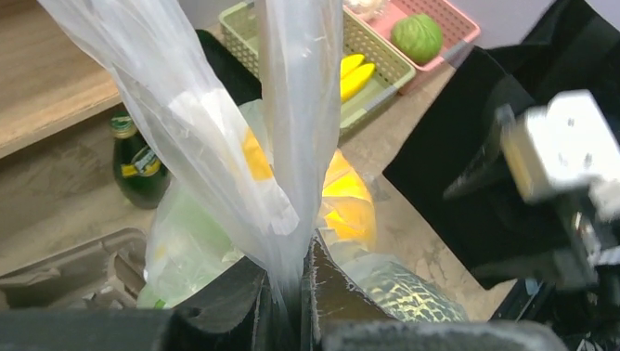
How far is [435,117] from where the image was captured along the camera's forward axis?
1.668ft

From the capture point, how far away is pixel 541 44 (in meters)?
0.447

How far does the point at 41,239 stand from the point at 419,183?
21.16 inches

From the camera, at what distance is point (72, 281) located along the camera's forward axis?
47.0cm

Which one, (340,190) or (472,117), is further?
(472,117)

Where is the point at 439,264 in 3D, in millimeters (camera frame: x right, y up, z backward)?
(204, -139, -624)

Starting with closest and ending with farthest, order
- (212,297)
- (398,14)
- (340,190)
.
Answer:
(212,297) → (340,190) → (398,14)

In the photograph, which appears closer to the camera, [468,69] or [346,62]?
[468,69]

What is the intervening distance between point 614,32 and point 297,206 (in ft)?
1.693

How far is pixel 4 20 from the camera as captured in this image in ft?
1.394

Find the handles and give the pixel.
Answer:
[298, 80]

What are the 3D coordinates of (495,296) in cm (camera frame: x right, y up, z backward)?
(28.9, -18.9, -61.7)

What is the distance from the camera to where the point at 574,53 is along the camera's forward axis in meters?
0.479

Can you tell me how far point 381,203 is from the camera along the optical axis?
0.654 meters

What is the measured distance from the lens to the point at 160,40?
9.8cm

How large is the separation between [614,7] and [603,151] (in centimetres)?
57.9

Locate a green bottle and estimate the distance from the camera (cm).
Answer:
(138,163), 47.6 cm

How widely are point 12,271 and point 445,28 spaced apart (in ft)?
2.694

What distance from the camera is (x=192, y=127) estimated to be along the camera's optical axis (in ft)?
0.353
